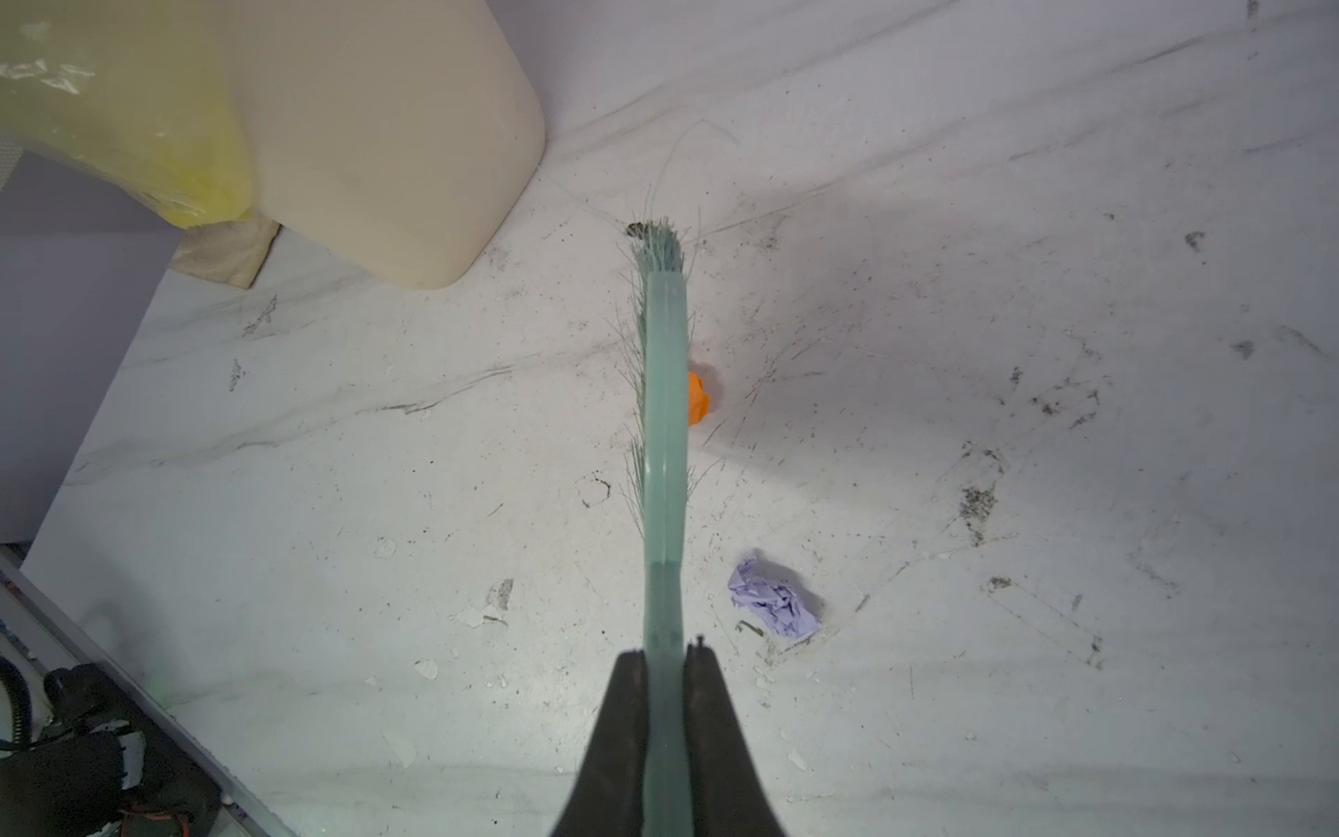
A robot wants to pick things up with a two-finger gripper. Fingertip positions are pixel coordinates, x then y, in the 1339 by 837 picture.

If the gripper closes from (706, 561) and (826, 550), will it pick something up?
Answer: No

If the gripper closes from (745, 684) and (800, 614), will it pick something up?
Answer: No

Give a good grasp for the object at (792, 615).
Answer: [[748, 637], [796, 564]]

